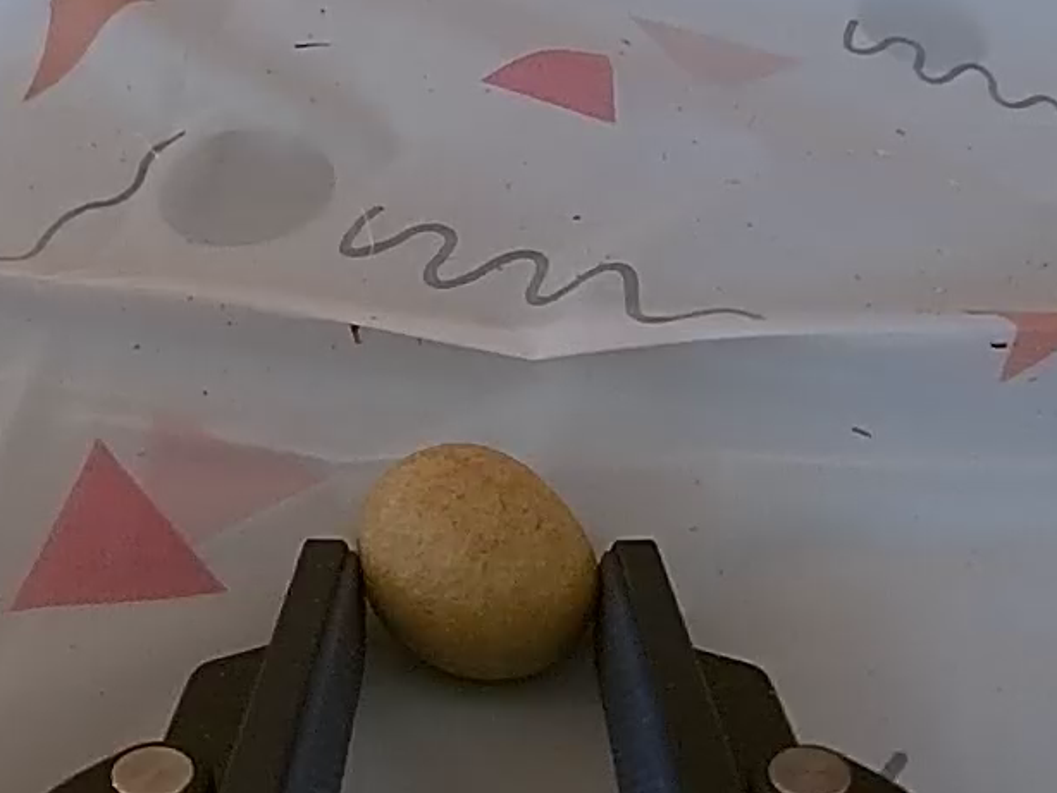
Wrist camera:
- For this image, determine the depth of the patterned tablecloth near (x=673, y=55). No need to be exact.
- ~8 inches
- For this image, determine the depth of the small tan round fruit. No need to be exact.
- ~4 inches
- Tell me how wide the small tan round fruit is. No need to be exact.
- ~1 inch
